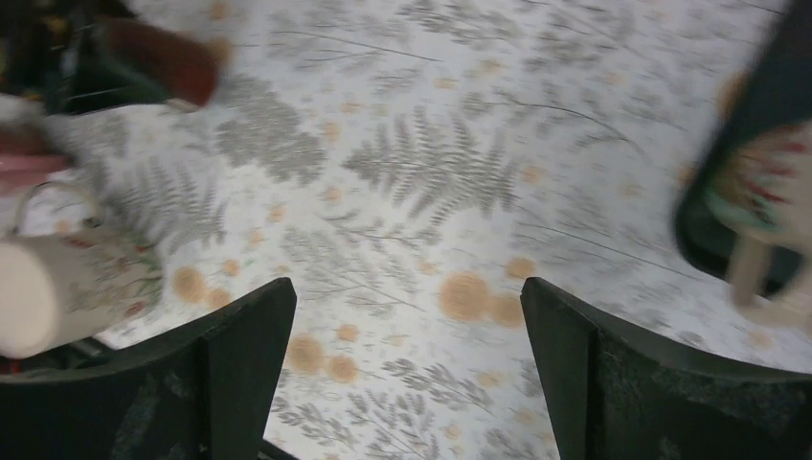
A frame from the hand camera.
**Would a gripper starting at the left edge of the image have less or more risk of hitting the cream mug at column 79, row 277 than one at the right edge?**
more

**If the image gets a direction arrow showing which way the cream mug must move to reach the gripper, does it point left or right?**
right

